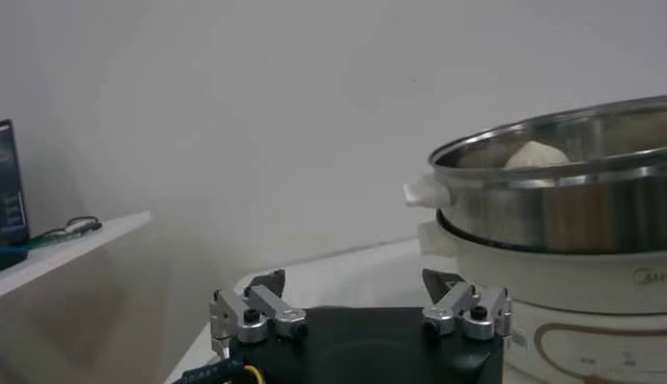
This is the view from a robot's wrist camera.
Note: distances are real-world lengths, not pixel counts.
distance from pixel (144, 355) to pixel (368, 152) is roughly 30 inches
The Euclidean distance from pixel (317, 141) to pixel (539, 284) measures 20 inches.
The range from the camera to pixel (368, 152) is 28 inches.
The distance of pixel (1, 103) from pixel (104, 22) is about 12 inches.
